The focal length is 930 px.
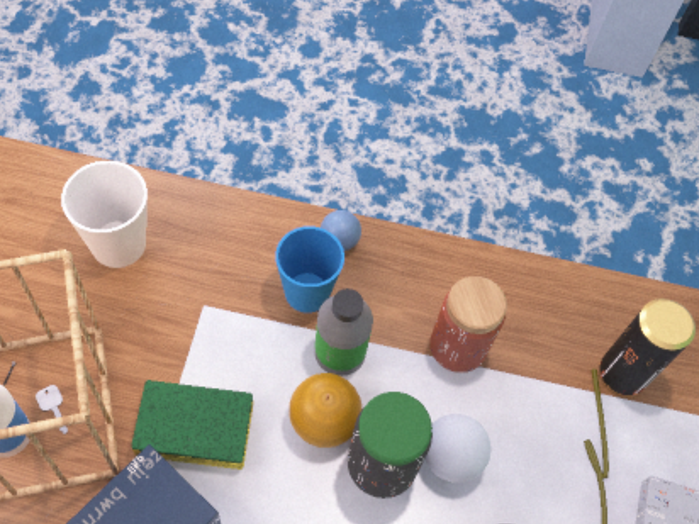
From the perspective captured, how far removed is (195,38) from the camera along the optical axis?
2.031 m

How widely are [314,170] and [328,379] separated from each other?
1016 mm

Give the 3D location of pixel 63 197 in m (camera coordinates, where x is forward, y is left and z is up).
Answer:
(0.949, 0.297, 0.067)

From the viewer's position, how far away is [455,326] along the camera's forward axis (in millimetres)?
916

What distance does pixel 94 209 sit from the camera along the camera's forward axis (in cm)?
101.8

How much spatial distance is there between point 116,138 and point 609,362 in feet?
4.056

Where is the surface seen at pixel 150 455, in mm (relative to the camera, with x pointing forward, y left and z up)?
(870, 188, -182)

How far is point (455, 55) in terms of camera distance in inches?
81.01

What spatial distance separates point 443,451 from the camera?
2.941 ft

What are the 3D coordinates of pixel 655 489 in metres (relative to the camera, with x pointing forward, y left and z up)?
(0.927, -0.299, -0.222)

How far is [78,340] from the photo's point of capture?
79.6 cm

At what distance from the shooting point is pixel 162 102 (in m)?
1.942

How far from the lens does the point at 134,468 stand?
863 mm

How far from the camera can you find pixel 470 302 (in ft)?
2.986
